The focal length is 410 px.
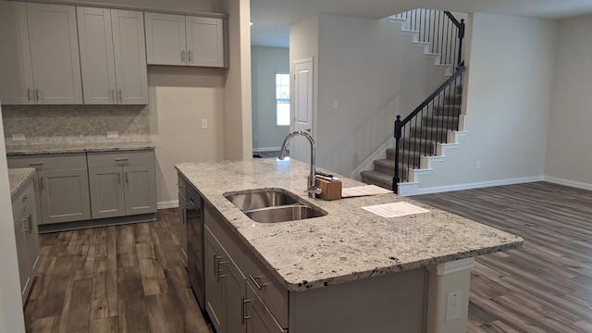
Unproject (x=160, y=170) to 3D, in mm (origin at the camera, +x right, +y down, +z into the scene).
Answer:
(-1734, 53, 5270)

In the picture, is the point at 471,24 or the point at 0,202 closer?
the point at 0,202

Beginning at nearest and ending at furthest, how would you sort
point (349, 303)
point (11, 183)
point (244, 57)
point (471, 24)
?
1. point (349, 303)
2. point (11, 183)
3. point (244, 57)
4. point (471, 24)

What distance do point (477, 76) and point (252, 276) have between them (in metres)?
5.82

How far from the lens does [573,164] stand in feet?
22.3

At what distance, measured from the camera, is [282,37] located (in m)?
8.38

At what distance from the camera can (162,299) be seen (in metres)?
3.03

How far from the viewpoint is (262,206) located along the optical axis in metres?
2.60

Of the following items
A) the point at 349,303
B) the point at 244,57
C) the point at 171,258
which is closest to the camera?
the point at 349,303

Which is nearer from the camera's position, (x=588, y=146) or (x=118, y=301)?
(x=118, y=301)

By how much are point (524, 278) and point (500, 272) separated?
0.19m

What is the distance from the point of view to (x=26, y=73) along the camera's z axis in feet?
14.1

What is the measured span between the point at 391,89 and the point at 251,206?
16.0 feet

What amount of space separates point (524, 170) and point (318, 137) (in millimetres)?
3720

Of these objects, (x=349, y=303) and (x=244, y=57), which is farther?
(x=244, y=57)

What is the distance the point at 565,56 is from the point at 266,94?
6123 millimetres

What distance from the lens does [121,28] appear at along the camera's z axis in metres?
4.59

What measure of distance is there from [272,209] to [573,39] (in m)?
6.75

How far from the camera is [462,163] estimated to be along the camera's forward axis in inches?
257

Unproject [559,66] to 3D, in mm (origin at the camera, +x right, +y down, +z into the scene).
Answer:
(4414, -1683, 6906)

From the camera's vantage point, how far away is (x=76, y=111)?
479cm

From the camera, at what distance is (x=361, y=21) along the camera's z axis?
6375mm

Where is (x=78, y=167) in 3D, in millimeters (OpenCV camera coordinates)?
(-2329, 15, 4402)
